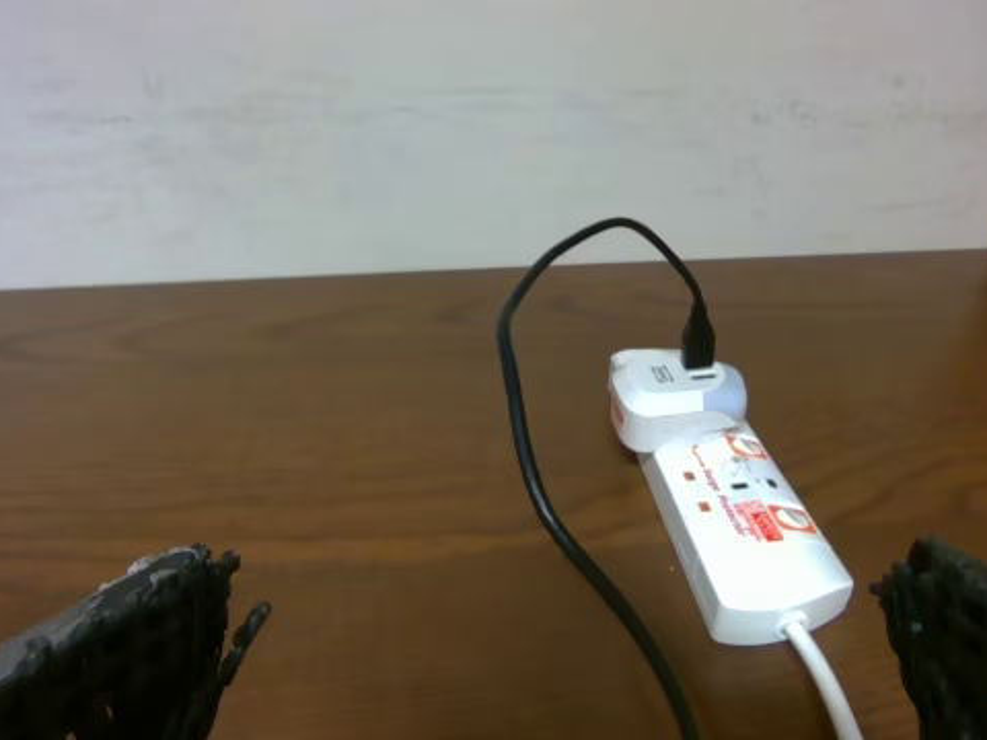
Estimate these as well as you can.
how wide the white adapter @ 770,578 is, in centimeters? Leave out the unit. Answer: 6.2
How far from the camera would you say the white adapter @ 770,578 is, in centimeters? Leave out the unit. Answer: 27.2
